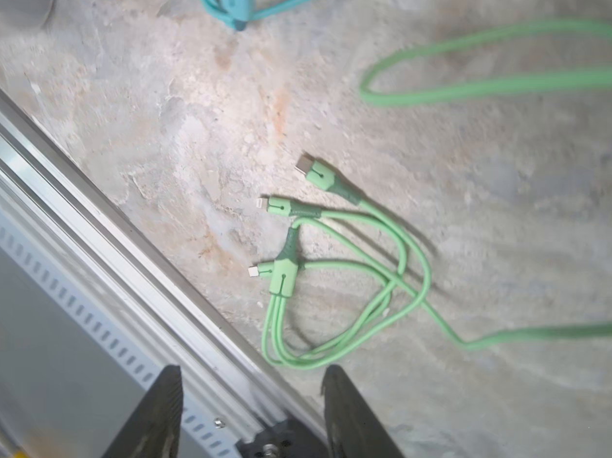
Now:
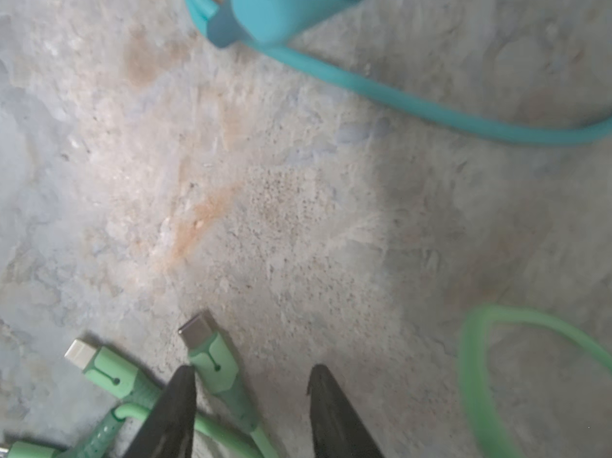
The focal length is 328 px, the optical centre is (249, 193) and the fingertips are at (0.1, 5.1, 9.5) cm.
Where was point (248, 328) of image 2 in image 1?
[331, 151]
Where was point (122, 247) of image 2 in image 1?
[255, 144]
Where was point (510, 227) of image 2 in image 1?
out of view
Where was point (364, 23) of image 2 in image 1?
out of view
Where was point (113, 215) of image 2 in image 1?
[244, 132]
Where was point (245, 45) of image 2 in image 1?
[252, 21]
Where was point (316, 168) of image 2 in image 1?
[317, 47]
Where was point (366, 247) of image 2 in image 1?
[367, 68]
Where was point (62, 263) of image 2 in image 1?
[236, 167]
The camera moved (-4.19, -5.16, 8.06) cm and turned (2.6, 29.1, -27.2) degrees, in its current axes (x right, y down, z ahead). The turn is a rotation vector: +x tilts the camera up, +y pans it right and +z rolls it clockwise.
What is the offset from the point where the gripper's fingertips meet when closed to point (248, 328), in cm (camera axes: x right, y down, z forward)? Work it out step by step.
In image 1: (331, 151)
Lens distortion: small, but non-square pixels can throw off triangulation
Depth ≈ 10.1 cm
Right of the camera ≈ 0.0 cm
Down from the camera ≈ 3.9 cm
From the fingertips = (right, down, depth) − fingertips = (0.0, 3.9, 10.1) − (0.1, 5.1, 9.5) = (-0.1, -1.2, 0.6) cm
Between the fingers? maybe
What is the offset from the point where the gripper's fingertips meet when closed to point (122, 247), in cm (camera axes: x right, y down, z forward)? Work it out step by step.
In image 1: (255, 144)
Lens distortion: small
Corrected for the turn = (255, 144) rotated by (-2.6, -29.1, 27.2) degrees = (104, 121)
Parallax in y = 121 − 247 = -126 px
Pixels from centre = 121 − 193 = -72 px
Depth = (focal length × move down − pixels from centre × move ahead) / parallax = (328 × (-5.16) − (-72) × 8.06) / (-126) = (-1692.48 − (-580.32)) / (-126) = -1112.16 / (-126) = 8.8 cm
Right of the camera ≈ -3.4 cm
Down from the camera ≈ 1.3 cm
From the fingertips = (right, down, depth) − fingertips = (-3.4, 1.3, 8.8) − (0.1, 5.1, 9.5) = (-3.5, -3.8, -0.7) cm
Between the fingers? no
